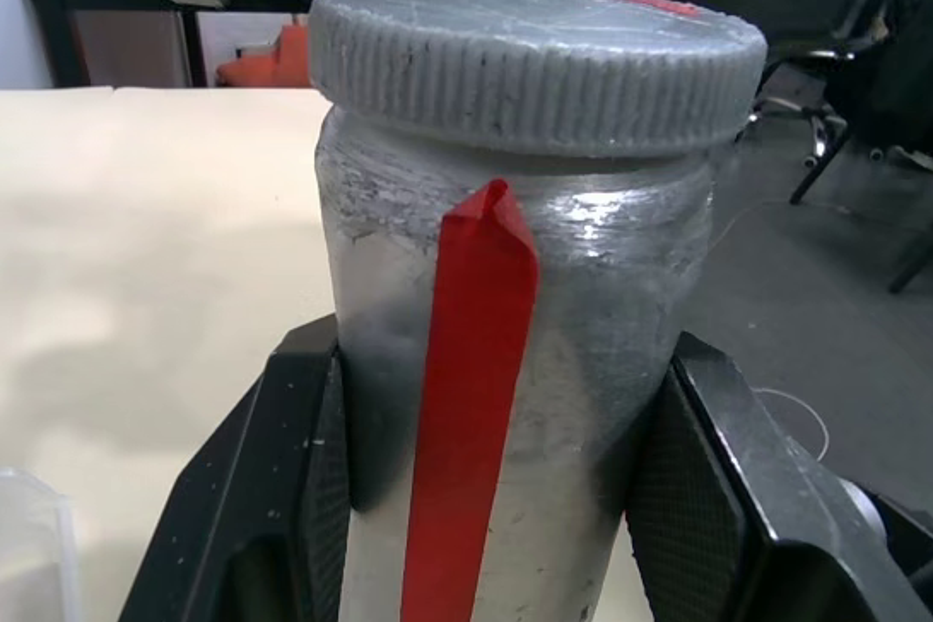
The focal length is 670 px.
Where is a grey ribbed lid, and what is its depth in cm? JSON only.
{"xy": [530, 67], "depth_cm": 5.6}
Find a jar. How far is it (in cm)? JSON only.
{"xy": [588, 98], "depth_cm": 5.7}
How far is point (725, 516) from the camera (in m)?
0.061
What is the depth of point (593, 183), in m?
0.062
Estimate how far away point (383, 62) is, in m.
0.060
